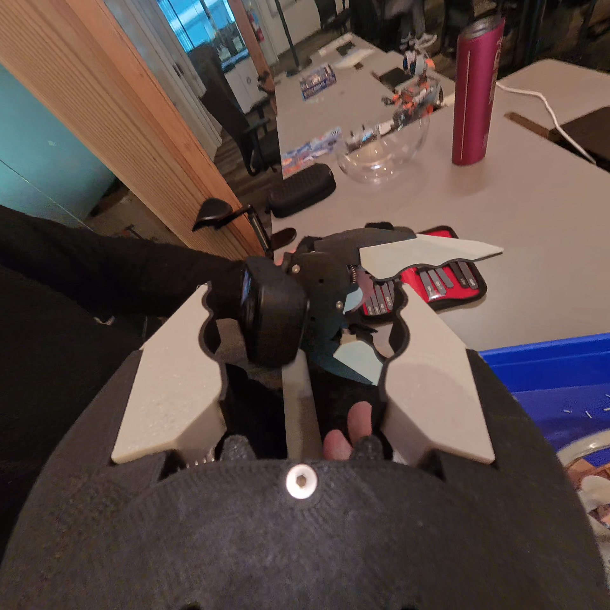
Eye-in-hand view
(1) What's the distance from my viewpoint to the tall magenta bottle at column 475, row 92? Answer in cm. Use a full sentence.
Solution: The tall magenta bottle at column 475, row 92 appears at a camera distance of 43.0 centimetres.
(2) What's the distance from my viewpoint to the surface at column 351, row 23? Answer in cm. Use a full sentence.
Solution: The surface at column 351, row 23 appears at a camera distance of 367.0 centimetres.
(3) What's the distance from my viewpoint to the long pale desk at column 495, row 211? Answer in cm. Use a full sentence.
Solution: The long pale desk at column 495, row 211 appears at a camera distance of 44.0 centimetres.
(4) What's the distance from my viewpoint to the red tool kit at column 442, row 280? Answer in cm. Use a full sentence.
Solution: The red tool kit at column 442, row 280 appears at a camera distance of 39.9 centimetres.
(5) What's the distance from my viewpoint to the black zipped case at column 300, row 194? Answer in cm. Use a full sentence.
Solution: The black zipped case at column 300, row 194 appears at a camera distance of 65.3 centimetres.
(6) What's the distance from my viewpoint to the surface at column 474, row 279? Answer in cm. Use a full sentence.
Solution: The surface at column 474, row 279 appears at a camera distance of 37.9 centimetres.
